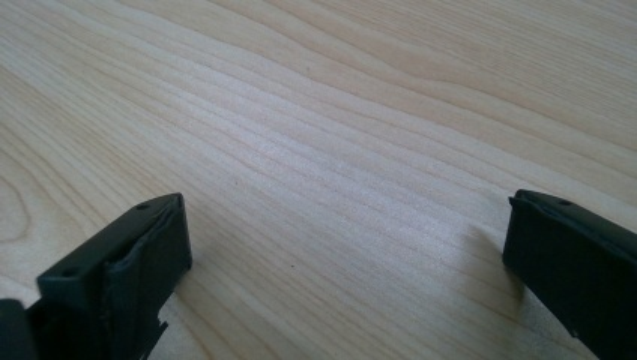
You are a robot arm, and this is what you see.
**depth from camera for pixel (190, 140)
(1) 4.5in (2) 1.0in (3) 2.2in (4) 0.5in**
1

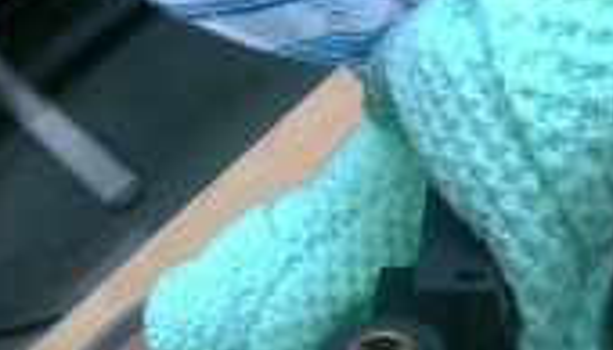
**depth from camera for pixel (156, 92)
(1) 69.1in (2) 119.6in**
1

